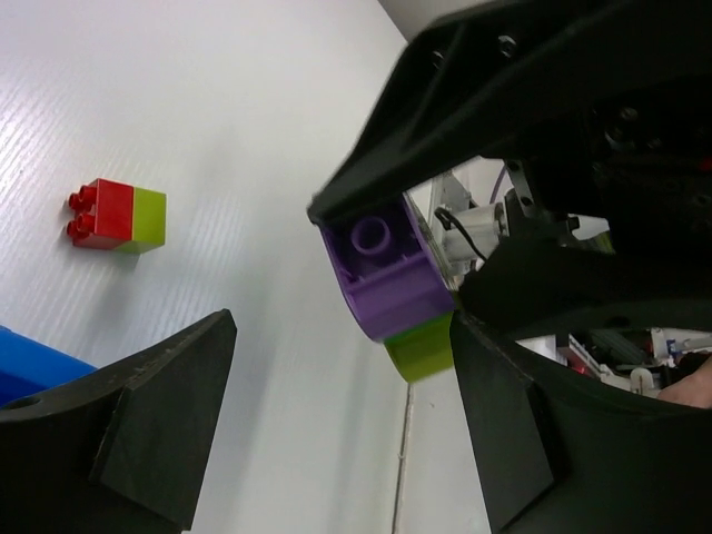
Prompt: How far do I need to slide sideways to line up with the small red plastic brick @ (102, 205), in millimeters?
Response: 129 millimetres to the left

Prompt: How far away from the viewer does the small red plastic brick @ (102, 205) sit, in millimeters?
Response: 229 millimetres

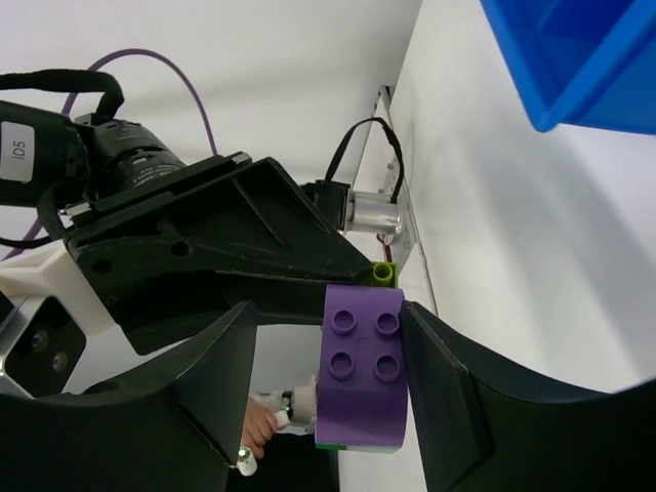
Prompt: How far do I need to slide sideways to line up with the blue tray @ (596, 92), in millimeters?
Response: 120 millimetres to the right

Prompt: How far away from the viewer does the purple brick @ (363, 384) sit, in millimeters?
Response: 139 millimetres

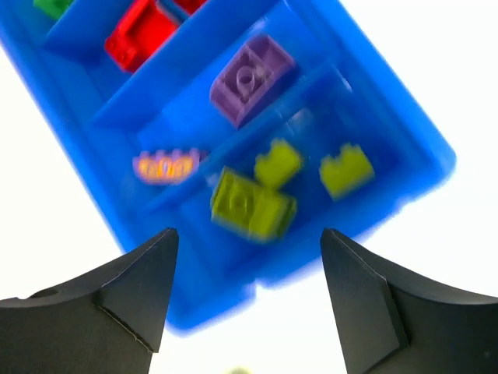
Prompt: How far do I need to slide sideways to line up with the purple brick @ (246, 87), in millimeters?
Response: 2 millimetres to the left

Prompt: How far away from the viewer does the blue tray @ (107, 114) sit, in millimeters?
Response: 239 millimetres

